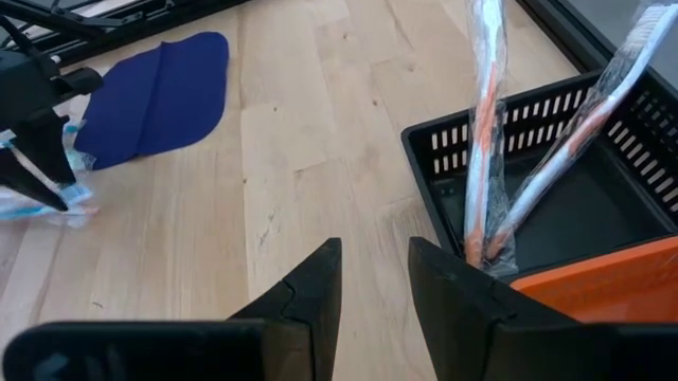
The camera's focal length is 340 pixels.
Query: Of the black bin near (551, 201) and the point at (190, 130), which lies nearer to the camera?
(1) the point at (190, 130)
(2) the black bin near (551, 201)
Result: (2)
